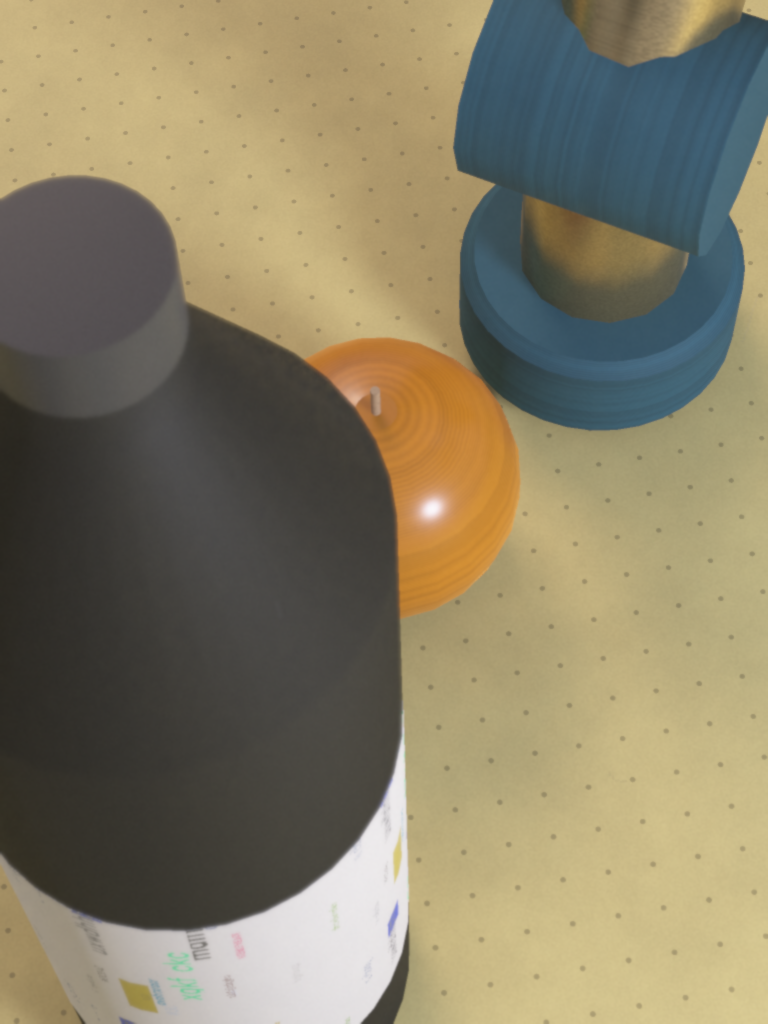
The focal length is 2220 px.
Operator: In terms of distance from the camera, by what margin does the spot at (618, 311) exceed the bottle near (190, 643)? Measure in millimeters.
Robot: 282
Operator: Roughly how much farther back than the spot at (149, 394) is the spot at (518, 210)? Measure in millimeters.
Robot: 333
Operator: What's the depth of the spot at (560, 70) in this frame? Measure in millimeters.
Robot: 550
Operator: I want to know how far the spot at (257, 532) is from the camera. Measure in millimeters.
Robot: 338
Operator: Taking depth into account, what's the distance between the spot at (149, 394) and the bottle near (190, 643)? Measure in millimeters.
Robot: 46
